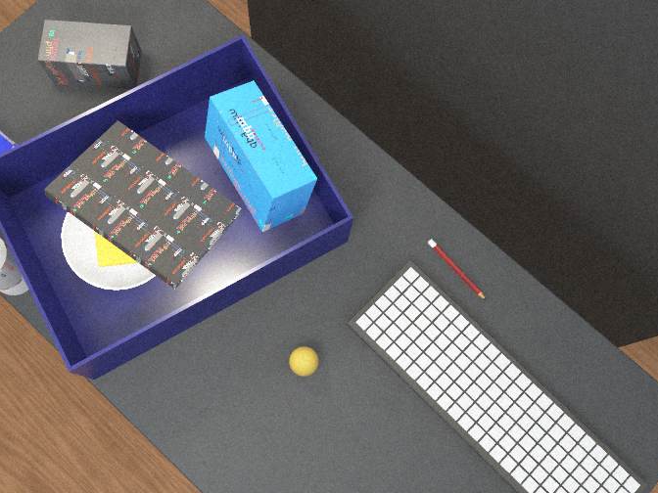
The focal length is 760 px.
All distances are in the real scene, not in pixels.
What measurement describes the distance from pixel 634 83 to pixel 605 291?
0.65 metres

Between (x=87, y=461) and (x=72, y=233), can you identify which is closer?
(x=72, y=233)

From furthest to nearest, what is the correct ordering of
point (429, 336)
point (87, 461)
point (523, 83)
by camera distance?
1. point (87, 461)
2. point (523, 83)
3. point (429, 336)

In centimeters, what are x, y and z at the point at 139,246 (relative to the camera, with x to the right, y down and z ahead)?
(-23.6, -0.1, 93.8)

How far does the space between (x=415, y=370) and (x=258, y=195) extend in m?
0.32

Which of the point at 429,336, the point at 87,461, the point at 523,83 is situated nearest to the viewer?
the point at 429,336

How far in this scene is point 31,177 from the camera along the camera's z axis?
42.00 inches

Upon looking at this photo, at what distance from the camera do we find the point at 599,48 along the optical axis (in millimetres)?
1029

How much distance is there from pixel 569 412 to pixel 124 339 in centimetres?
59.4

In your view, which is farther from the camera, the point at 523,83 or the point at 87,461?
the point at 87,461

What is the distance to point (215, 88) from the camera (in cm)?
112.1

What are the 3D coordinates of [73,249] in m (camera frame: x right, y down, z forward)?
(-0.352, 0.005, 1.040)

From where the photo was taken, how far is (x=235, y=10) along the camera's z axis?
6.622ft

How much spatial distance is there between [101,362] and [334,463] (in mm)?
334

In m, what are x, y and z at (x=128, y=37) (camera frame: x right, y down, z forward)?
(-0.286, -0.299, 1.076)

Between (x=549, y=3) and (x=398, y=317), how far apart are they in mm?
473

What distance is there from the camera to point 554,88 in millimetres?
1170

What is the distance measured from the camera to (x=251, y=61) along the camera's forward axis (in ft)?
3.45

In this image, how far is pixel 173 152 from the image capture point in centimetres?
111.2

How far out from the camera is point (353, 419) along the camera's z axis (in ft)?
3.38

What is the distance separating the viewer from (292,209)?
1.00m

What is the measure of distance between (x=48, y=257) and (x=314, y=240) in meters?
0.39
